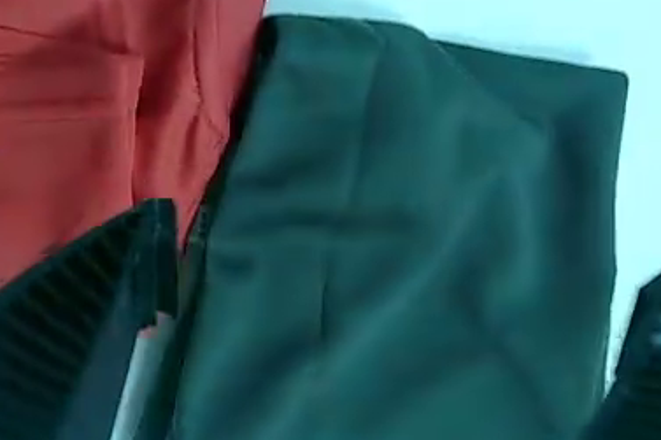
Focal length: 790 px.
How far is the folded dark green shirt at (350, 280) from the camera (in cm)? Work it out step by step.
Real size ≈ 15.3 cm
Endpoints: (192, 246), (608, 336)
Size in pixels = √((608 - 192)² + (336 - 246)²) = 426 px
Depth = focal length × real size / size in pixels = 790 × 15.3 / 426 = 28.4 cm
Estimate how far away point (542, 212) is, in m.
0.283
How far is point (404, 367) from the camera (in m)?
0.266
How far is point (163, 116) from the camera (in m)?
0.241
